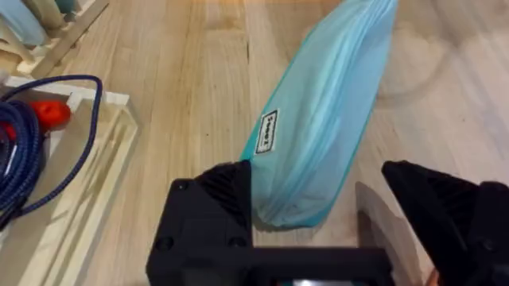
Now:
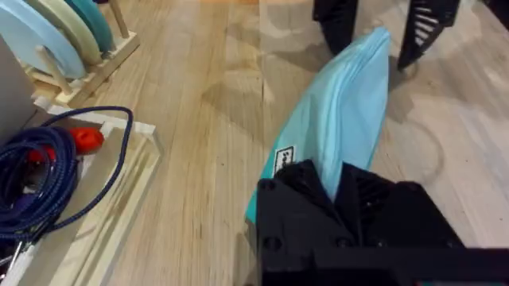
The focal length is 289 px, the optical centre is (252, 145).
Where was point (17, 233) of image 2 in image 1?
out of view
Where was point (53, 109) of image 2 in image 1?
[12, 81]
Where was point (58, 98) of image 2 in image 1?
[19, 69]
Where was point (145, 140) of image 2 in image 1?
[119, 111]
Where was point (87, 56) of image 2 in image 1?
[48, 19]
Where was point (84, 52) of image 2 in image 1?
[43, 15]
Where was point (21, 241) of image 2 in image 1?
out of view
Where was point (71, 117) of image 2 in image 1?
[33, 90]
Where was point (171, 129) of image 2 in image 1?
[149, 99]
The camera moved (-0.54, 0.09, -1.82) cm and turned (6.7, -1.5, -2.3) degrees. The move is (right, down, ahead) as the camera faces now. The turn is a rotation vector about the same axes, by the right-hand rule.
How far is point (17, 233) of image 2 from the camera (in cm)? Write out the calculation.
Match in image 1: out of view, so can't triangulate
Depth by eye ≈ 18.6 cm
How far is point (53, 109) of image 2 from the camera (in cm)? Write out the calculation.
Match in image 1: (12, 81)
Lens distortion: small
Without the rotation = (12, 81) rotated by (-6.7, 1.5, 2.3) degrees = (31, 108)
Disparity in x = 31 - 53 = -22 px
Pixels from centre = 31 - 252 = -221 px
Depth = (focal length * move right - pixels from centre * move ahead) / disparity = (289 * (-0.54) - (-221) * (-1.82)) / (-22) = (-156.06 - 402.22) / (-22) = -558.28 / (-22) = 25.4 cm
